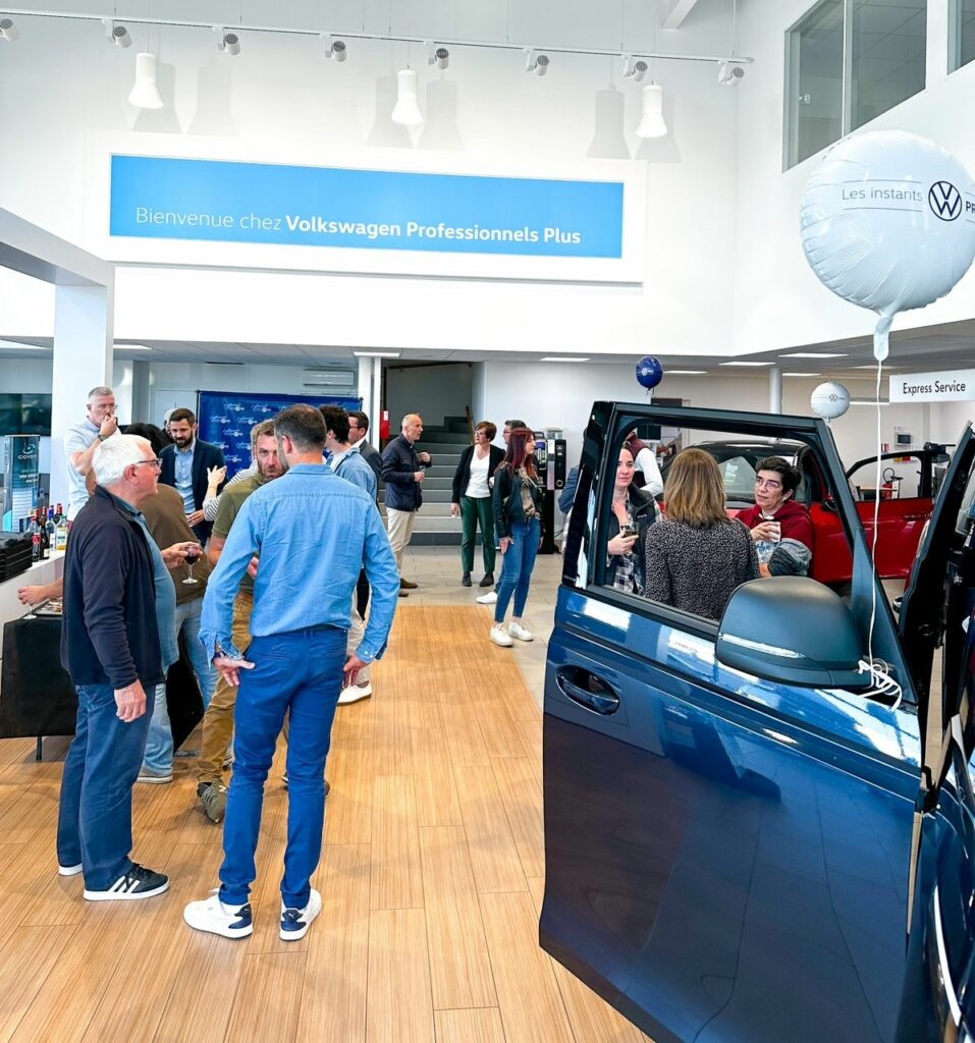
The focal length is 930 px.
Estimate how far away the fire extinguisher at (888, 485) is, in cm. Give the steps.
Opposite edges: (889, 466), (886, 499)
Real size ≈ 31.6 cm
Apparent size = √((889 − 886)² + (499 − 466)²) = 33 px
Depth = focal length × real size ÷ apparent size = 930 × 31.6 ÷ 33 = 890.5 cm
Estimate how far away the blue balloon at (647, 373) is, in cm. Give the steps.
Opposite edges: (649, 355), (649, 390)
Real size ≈ 31.8 cm
Apparent size = 390 − 355 = 35 px
Depth = focal length × real size ÷ apparent size = 930 × 31.8 ÷ 35 = 845.0 cm
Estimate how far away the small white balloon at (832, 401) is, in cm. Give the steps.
Opposite edges: (828, 381), (828, 422)
Real size ≈ 21.7 cm
Apparent size = 422 − 381 = 41 px
Depth = focal length × real size ÷ apparent size = 930 × 21.7 ÷ 41 = 492.2 cm
